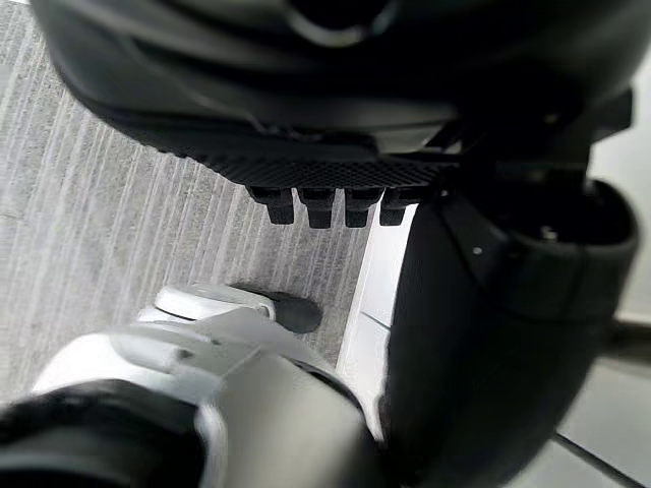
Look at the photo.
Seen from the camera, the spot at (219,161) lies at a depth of 66 millimetres.
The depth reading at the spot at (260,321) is 145 millimetres.
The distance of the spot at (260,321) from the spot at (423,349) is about 99 millimetres.
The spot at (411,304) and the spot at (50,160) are 765 millimetres apart.
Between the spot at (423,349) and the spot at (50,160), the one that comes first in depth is the spot at (423,349).
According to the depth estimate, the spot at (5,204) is 553 millimetres from the camera.
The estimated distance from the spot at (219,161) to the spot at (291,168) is 16 millimetres.
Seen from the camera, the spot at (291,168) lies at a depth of 70 millimetres.
